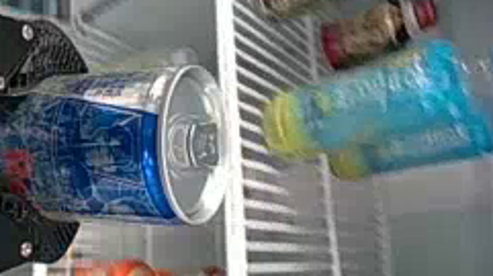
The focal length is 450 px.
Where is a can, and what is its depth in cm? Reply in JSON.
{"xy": [101, 146], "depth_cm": 15.1}
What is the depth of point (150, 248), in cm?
64.0
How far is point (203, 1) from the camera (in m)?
0.584
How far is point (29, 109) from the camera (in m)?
0.165
